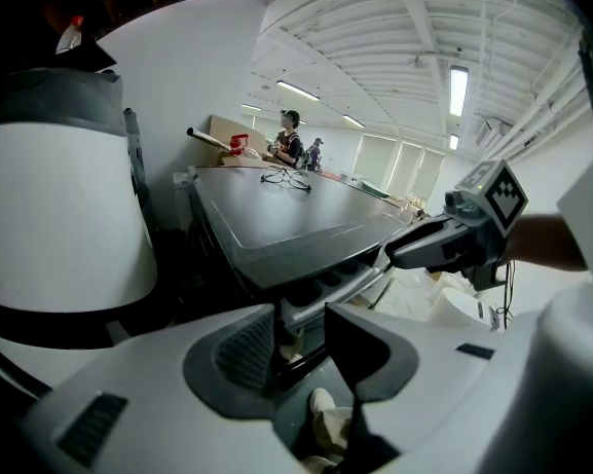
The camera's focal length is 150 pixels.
1. Find the distance between pixel 266,258 and the camera. Answer in a sentence.
Pixel 266,258 lies at roughly 15.0 cm from the camera.
2. Tell me how far into the scene pixel 384,213 sits, measured from the camera. Answer in a sentence.
In camera coordinates, pixel 384,213 has a depth of 39.1 cm.
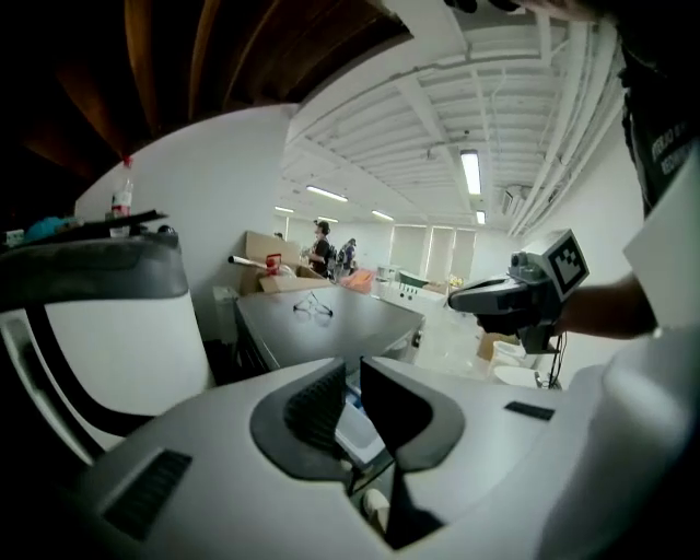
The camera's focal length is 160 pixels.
3. Find the distance between pixel 321,179 and the camera. Answer in a sentence.
Pixel 321,179 lies at roughly 362.4 cm from the camera.
4. Tell me how far into the scene pixel 287,251 sits, measured from the camera. Answer in a sentence.
In camera coordinates, pixel 287,251 has a depth of 160.8 cm.
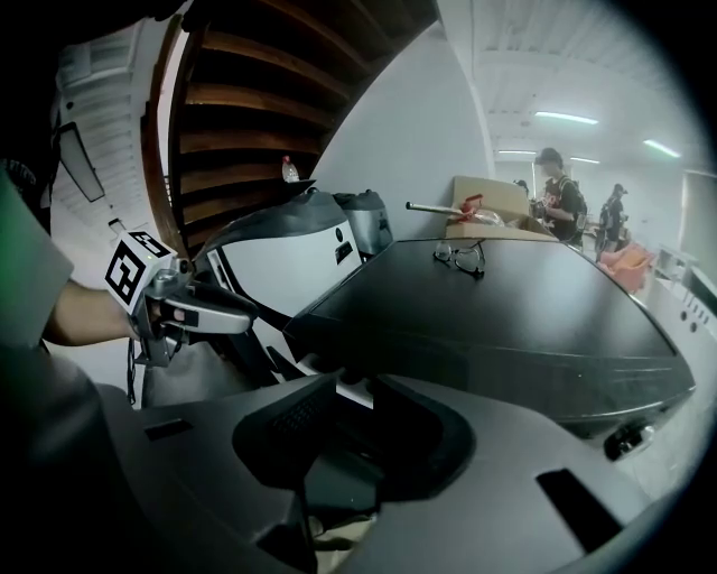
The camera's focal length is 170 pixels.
5. Find the distance between pixel 439,158 and the camera. Answer in a sentence.
Pixel 439,158 lies at roughly 104.0 cm from the camera.
6. Tell me how far into the scene pixel 217,366 sits, measured from the camera. Answer in a sentence.
In camera coordinates, pixel 217,366 has a depth of 139.9 cm.
